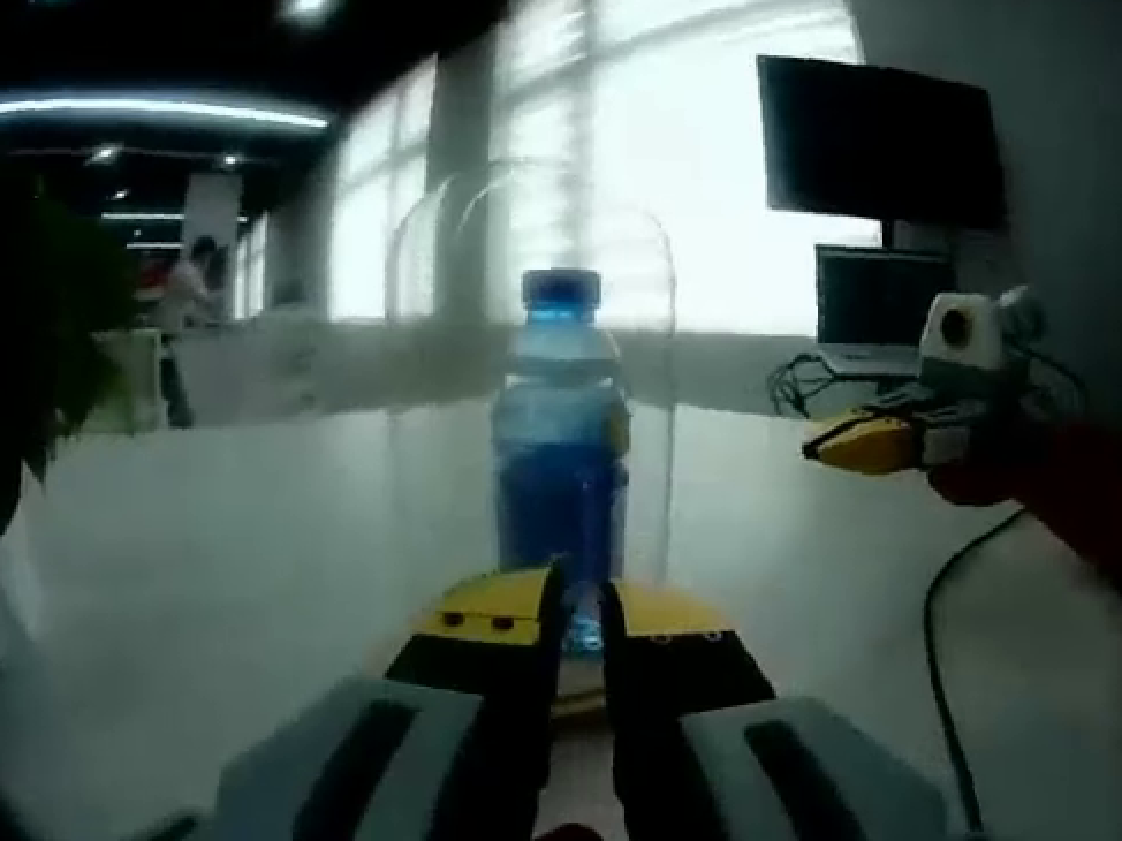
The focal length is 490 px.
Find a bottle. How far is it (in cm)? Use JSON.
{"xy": [558, 420], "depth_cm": 22.2}
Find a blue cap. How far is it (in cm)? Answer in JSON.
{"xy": [565, 289], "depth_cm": 23.2}
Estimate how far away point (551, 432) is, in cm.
22.2
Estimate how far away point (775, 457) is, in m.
0.676
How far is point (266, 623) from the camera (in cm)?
23.1
